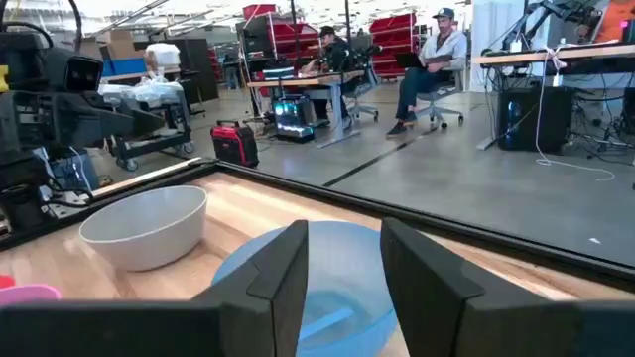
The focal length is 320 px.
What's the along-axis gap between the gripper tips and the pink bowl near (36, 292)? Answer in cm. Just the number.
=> 17.9
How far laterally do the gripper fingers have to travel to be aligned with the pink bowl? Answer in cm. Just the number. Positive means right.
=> -31.3
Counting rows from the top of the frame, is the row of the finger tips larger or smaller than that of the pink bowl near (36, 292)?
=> smaller
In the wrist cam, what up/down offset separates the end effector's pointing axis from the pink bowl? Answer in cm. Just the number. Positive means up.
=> -17.9
